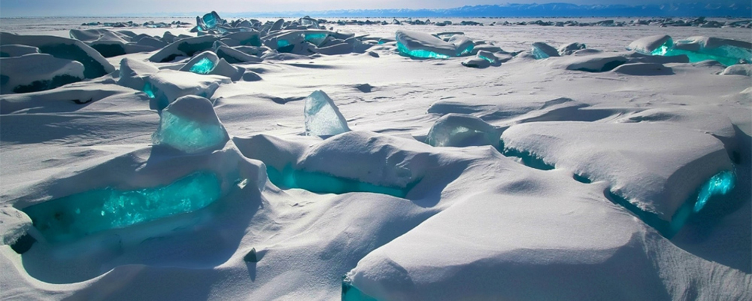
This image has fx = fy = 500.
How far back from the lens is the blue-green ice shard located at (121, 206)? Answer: 2.141 meters
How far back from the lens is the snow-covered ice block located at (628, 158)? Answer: 2.227 meters
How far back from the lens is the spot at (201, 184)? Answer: 2.257 meters
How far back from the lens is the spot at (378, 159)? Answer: 2.473 meters
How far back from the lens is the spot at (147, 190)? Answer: 2.167 meters
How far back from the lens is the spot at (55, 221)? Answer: 2.051 meters
